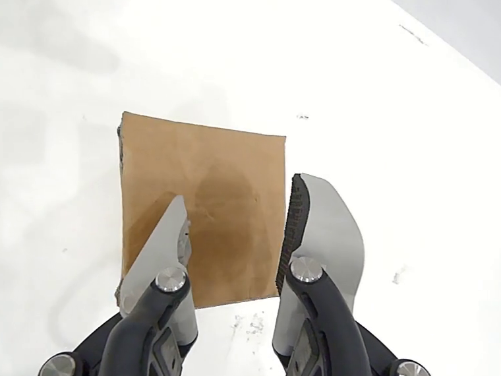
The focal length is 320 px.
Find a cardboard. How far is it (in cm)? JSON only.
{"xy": [230, 175], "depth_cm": 13.9}
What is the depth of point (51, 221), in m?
0.20
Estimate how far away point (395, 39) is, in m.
0.28
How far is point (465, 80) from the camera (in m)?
0.30
